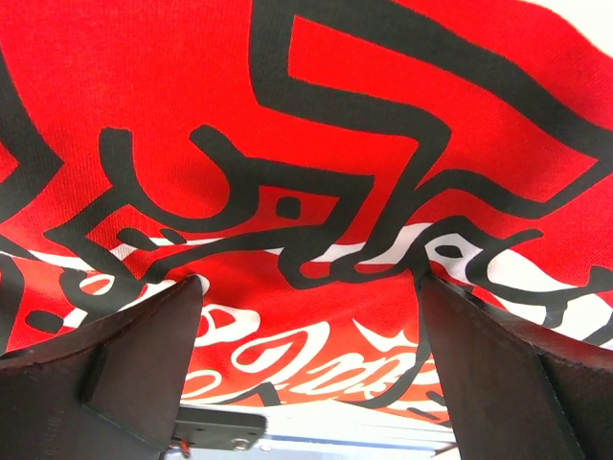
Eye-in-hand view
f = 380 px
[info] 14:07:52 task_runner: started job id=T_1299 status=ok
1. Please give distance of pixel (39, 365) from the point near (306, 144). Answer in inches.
2.8 inches
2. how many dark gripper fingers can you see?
there are two gripper fingers.
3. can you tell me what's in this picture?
a bright red fabric with bold black and white graphic patterns fills most of the view, with two dark gripper fingers at the lower left and right and a pale surface below.
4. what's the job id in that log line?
the job id is T_1299.
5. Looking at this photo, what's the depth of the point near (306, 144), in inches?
3.7 inches
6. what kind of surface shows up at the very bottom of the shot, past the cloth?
it's a plain white or very pale surface.
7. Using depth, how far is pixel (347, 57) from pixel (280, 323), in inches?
4.2 inches
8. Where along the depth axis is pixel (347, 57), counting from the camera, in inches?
3.1 inches
